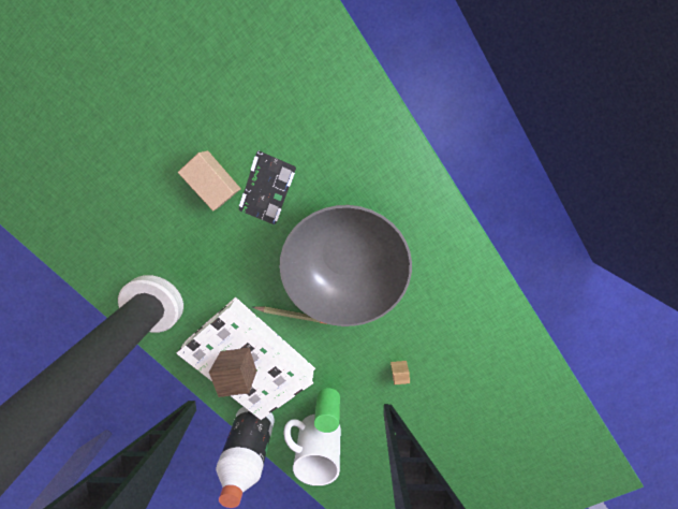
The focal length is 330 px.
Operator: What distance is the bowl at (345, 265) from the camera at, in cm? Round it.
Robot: 48 centimeters.
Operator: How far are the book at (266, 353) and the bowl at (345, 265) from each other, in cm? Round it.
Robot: 18 centimeters.
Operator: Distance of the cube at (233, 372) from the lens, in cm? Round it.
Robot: 46 centimeters.
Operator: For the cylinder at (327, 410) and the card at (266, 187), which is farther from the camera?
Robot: The cylinder.
